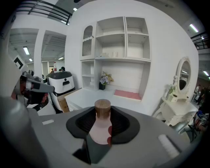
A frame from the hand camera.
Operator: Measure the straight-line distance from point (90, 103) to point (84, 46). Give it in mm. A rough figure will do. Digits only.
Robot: 808
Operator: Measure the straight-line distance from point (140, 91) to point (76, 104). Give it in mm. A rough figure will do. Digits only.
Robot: 871
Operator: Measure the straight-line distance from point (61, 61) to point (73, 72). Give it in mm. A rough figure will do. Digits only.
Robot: 4836
